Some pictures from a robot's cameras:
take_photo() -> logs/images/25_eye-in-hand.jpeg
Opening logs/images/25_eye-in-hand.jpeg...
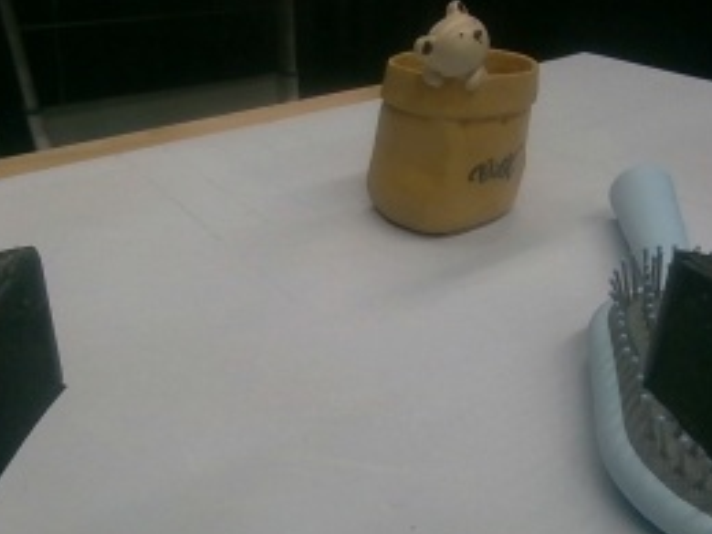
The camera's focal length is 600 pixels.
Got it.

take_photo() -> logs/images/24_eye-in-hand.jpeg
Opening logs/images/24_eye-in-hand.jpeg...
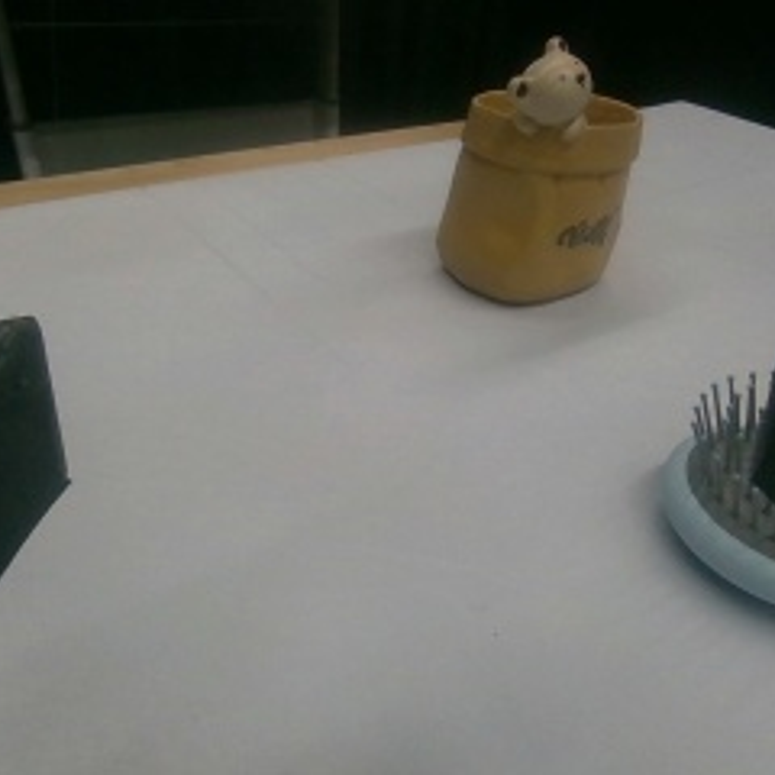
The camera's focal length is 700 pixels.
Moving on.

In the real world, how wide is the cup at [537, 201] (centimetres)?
About 7.3 cm
